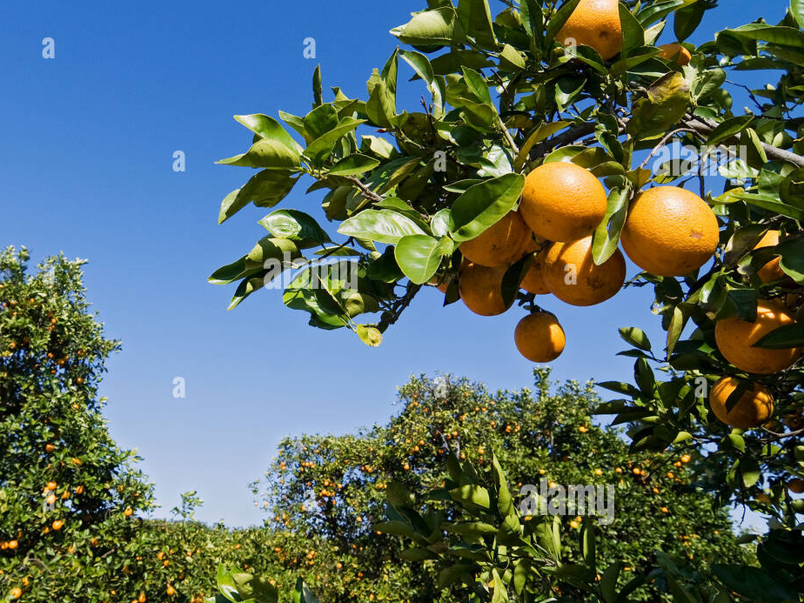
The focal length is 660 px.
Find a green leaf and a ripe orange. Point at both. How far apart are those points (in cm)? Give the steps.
Green leaf: at (265, 156), depth ~ 54.4 cm
Ripe orange: at (669, 231), depth ~ 50.5 cm
Gap across the image ~ 31.9 cm
Depth gap = 54.4 - 50.5 = 3.9 cm
Total distance = sqrt(gap across the image**2 + depth gap**2) = sqrt(31.9**2 + 3.9**2) = 32.1 cm
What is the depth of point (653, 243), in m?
0.509
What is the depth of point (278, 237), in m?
0.562
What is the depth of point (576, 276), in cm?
53.7
